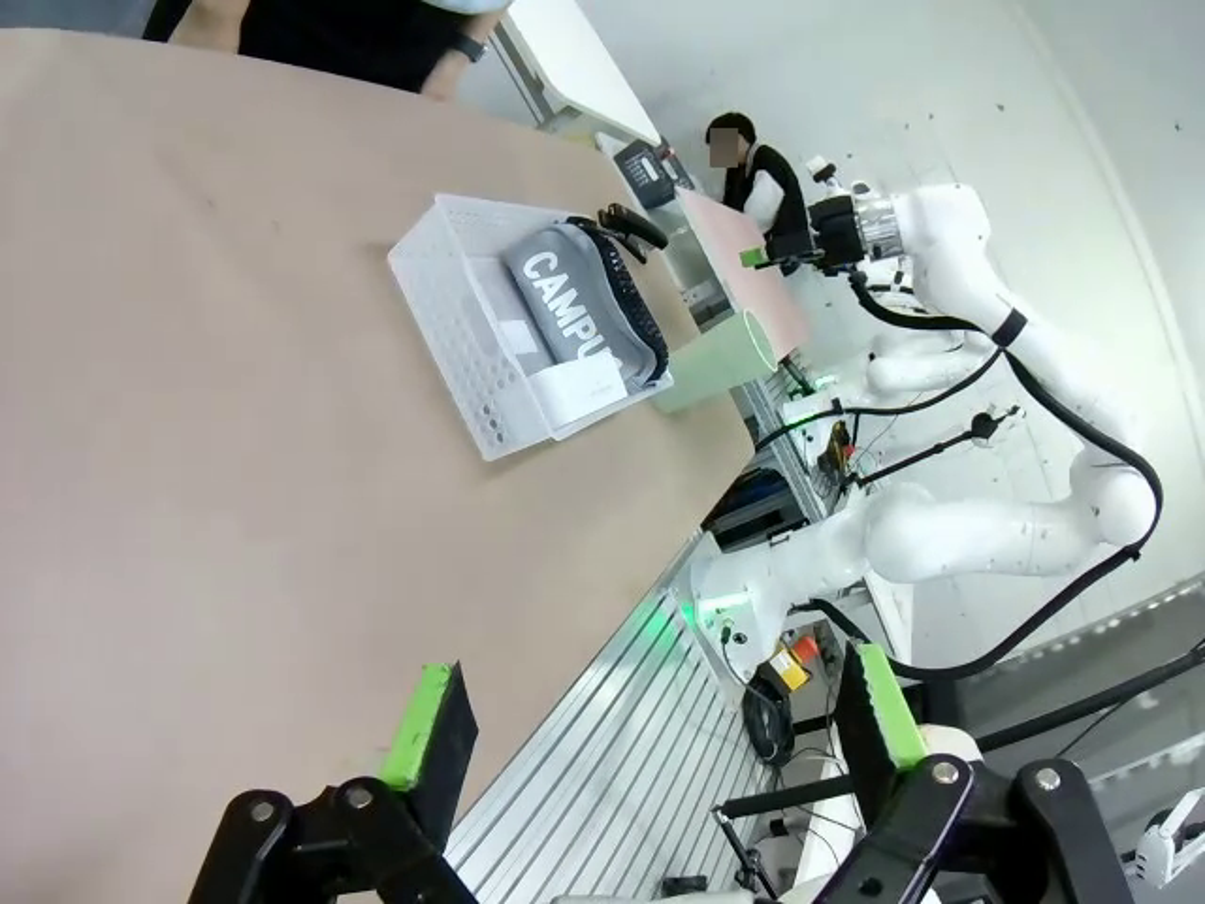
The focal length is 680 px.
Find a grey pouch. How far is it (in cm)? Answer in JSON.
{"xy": [584, 300], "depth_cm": 69.7}
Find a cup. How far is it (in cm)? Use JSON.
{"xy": [729, 356], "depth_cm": 79.9}
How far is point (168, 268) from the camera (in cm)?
34.8
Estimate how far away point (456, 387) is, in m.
0.534
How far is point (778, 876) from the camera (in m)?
0.834
